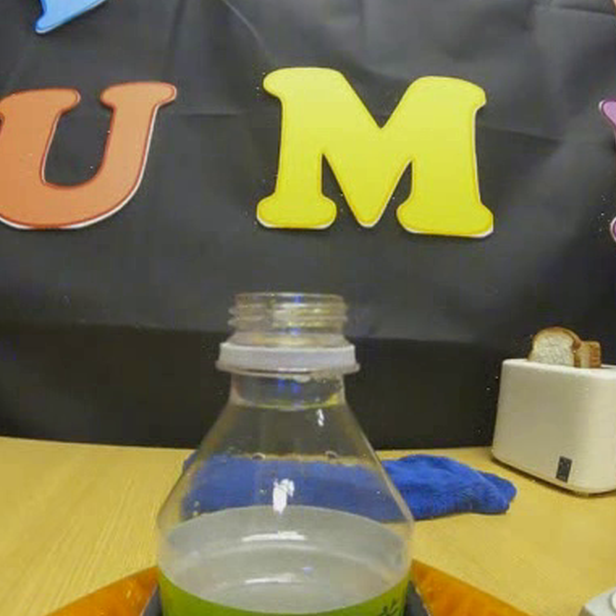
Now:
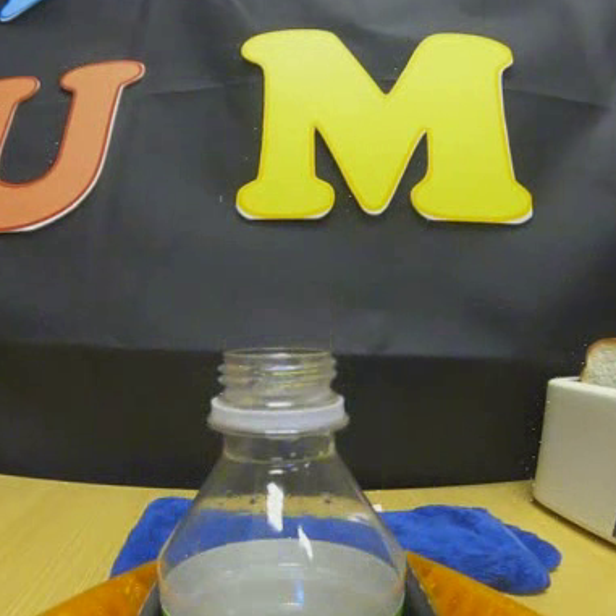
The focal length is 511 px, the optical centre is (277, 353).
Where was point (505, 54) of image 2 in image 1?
[479, 95]
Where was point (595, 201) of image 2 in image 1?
[545, 219]
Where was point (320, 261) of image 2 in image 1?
[323, 262]
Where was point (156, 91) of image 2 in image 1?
[186, 112]
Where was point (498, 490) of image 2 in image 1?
[463, 451]
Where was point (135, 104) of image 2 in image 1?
[168, 122]
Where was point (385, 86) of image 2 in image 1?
[380, 121]
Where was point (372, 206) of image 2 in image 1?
[366, 220]
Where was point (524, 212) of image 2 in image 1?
[486, 228]
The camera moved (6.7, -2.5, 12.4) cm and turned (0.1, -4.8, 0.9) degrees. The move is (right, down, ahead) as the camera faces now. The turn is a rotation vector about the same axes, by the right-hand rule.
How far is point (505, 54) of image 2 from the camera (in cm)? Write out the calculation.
Match in image 1: (479, 95)
Lens distortion: too large to triangulate
Depth ≈ 49.6 cm
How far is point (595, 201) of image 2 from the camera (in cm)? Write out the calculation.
Match in image 1: (545, 219)
Lens distortion: too large to triangulate
Depth ≈ 49.7 cm
